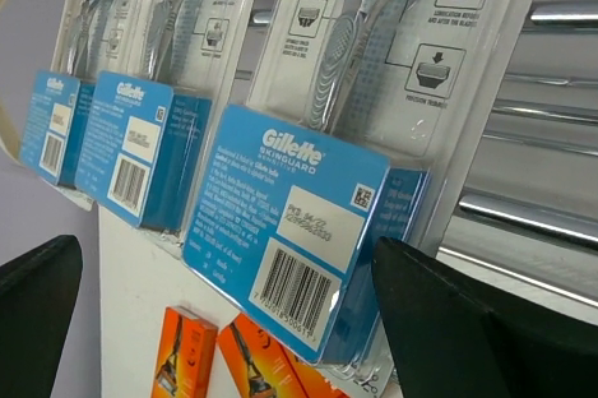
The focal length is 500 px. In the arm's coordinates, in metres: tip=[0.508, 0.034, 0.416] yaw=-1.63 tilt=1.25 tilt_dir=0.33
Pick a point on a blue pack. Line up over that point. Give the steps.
Blue pack: at (296, 204)
Going straight down, the gripper lands at: (291, 242)
Offset right in the picture ≈ 0.002 m
Offset up in the picture ≈ 0.012 m
Picture right, in the arm's axes = (cos(yaw), sin(yaw)) = (cos(-1.63), sin(-1.63)) = (-0.059, -0.998)
Picture up, in the arm's axes = (-sin(yaw), cos(yaw)) = (0.998, -0.059)
Move = offset right × picture right + offset up × picture up = 0.002 × (-0.059, -0.998) + 0.012 × (0.998, -0.059) = (0.012, -0.003) m
Goal = tip + move = (0.508, 0.034) + (0.012, -0.003) = (0.520, 0.031) m
Length of the move = √(0.012² + (-0.003)²) = 0.012 m
Lined up before moving (within 0.02 m)? 0.012 < 0.02, so yes
